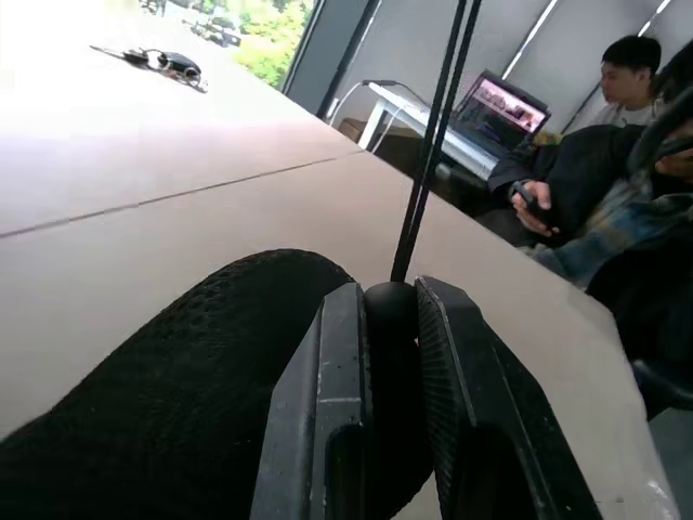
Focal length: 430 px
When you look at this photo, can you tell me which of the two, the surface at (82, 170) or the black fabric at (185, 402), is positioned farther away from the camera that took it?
That's the surface at (82, 170).
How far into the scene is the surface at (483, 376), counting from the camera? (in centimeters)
6.5 cm from the camera.
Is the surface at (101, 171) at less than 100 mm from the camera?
No.
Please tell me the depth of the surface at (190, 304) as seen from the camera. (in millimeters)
Its depth is about 97 mm.
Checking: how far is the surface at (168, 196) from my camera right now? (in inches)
The camera is 11.1 in from the surface at (168, 196).
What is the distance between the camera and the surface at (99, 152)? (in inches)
It's roughly 11.1 in from the lens.
